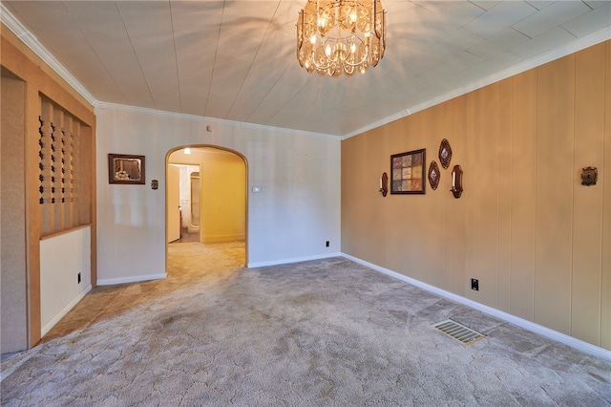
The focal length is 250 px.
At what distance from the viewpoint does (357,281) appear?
12.6 ft

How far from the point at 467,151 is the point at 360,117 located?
1.72 metres

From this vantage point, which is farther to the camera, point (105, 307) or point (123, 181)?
point (123, 181)

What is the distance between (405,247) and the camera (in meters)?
3.81

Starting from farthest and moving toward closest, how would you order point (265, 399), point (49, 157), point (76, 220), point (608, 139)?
point (76, 220), point (49, 157), point (608, 139), point (265, 399)

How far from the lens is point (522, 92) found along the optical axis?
8.11ft

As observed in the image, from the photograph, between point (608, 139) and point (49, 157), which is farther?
point (49, 157)

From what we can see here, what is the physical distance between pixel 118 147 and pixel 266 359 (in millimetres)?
3585

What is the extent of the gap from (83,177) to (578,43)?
18.0 ft

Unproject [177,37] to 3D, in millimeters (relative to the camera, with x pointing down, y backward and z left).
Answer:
(-1353, -2076, 1049)

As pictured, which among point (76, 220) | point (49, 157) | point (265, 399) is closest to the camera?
point (265, 399)

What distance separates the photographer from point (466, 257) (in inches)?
118

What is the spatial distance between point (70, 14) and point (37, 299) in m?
2.30

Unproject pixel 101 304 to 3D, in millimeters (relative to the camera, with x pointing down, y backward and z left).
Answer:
(1186, -2992, 2400)

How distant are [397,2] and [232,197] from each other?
683cm

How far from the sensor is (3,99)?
198 centimetres

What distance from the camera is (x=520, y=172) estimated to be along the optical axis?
249 cm

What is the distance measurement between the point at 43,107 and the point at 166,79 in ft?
3.86

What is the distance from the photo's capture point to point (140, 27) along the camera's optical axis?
1.95 meters

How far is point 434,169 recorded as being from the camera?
10.9ft

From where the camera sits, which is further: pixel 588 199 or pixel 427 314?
pixel 427 314

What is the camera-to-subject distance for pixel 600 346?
2016 mm

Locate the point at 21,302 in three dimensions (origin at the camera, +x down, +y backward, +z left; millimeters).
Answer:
(798, -2053, 2294)
